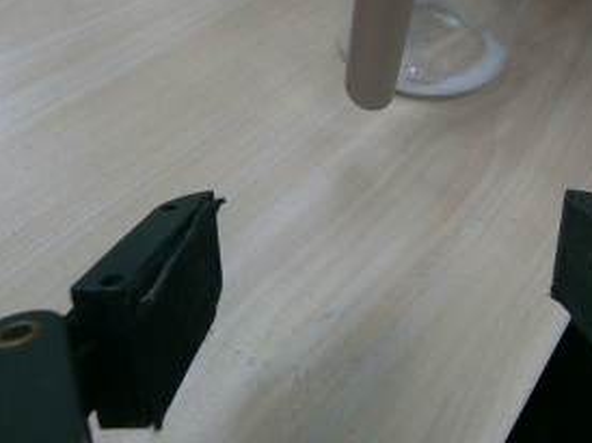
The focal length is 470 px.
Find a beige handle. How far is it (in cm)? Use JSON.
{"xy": [377, 59], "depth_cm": 14.5}
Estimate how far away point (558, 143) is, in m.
0.190
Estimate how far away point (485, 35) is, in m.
0.181
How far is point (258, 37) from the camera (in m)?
0.213
